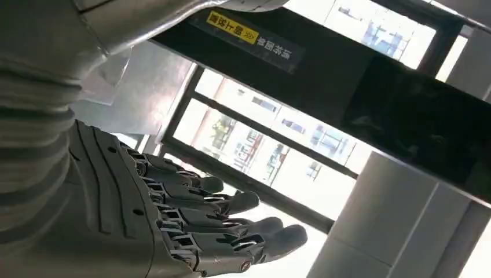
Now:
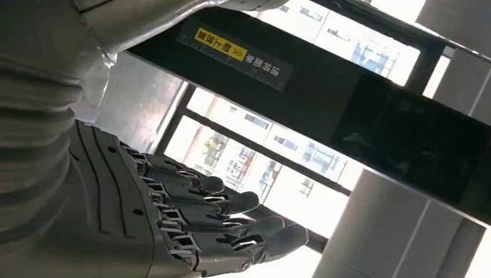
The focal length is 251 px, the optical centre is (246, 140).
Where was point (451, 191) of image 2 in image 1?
[458, 174]
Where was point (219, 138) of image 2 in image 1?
[227, 121]
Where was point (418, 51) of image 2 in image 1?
[434, 31]
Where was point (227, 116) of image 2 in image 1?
[235, 98]
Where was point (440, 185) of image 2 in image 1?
[447, 167]
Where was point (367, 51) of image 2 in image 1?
[380, 31]
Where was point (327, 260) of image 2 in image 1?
[332, 242]
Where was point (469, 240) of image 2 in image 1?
[476, 223]
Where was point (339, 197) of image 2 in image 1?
[346, 180]
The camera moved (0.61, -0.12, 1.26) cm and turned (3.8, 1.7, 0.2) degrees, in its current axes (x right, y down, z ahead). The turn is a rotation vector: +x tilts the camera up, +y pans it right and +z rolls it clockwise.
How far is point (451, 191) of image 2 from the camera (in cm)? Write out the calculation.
Match in image 1: (458, 174)
Lens distortion: small
With the camera's turn undone = (458, 174) rotated by (-3.8, -1.7, -0.2) degrees = (448, 189)
Parallax in x = 448 - 451 = -3 px, too small to triangulate
Depth by eye ~ 37.7 cm
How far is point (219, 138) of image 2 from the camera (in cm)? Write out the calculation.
Match in image 1: (227, 121)
Lens distortion: small
With the camera's turn undone = (227, 121) rotated by (-3.8, -1.7, -0.2) degrees = (220, 138)
Parallax in x = 220 - 219 = 1 px, too small to triangulate
Depth by eye ~ 263.1 cm
